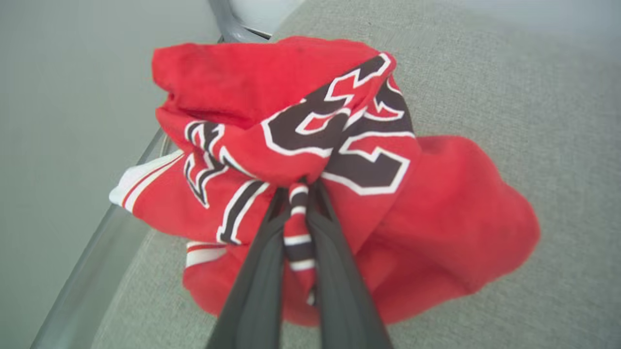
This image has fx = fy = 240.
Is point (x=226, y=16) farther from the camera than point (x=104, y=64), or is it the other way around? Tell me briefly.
Point (x=226, y=16), by depth.
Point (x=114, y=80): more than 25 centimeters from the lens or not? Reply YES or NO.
YES
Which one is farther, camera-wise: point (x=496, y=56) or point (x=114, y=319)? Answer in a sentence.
Point (x=496, y=56) is further.
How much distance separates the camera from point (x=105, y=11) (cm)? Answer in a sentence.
The camera is 35.1 centimeters from point (x=105, y=11).
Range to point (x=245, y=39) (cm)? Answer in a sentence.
It's 64.9 centimeters away.
